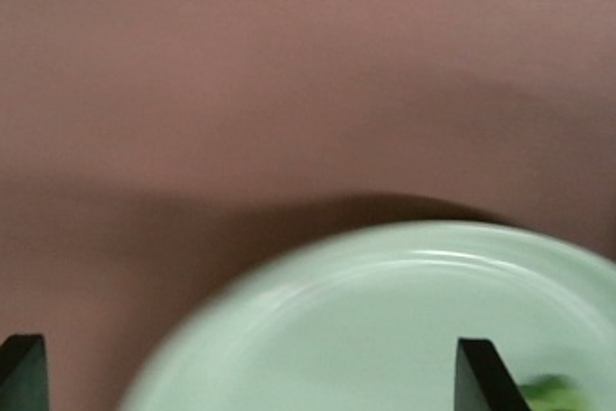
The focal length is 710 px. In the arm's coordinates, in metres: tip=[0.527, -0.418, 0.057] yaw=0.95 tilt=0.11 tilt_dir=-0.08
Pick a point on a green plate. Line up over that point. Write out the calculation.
Green plate: pixel (298, 395)
Where the gripper would land: (250, 298)
Error right in the picture ≈ 0.013 m
Error up in the picture ≈ -0.045 m
Picture right, in the arm's axes = (cos(yaw), sin(yaw)) = (cos(0.95), sin(0.95)) = (0.582, 0.813)
Picture up, in the arm's axes = (-sin(yaw), cos(yaw)) = (-0.813, 0.582)
Move = error right × picture right + error up × picture up = 0.013 × (0.582, 0.813) + (-0.045) × (-0.813, 0.582) = (0.044, -0.016) m
Target = tip + move = (0.527, -0.418) + (0.044, -0.016) = (0.571, -0.434) m
Distance to move = √(0.044² + (-0.016)²) = 0.047 m
Lined up to begin with (within 0.02 m)? 0.047 ≥ 0.02, so no
